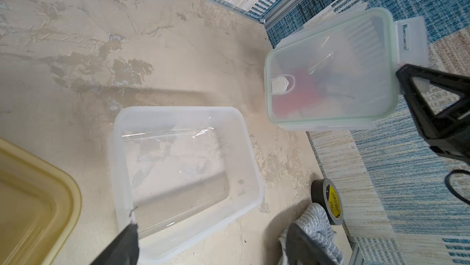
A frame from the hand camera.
Laterally, the green seal at (393,65) lies away from the gripper tips by two hundred twenty-nine millimetres right.
Aligning the fingers with the green seal at (393,65), as seen in the wrist camera, takes a vertical move of thirty-nine millimetres up.
To be in line with the amber lunch box at (2,208), the fingertips should slide one hundred seventy-four millimetres left.
Looking down the gripper's axis, the fingertips are behind the green seal at (393,65) by one hundred eighty-five millimetres.
Moving straight along its axis, the tool tip reaches the level of the amber lunch box at (2,208) after forty-nine millimetres.
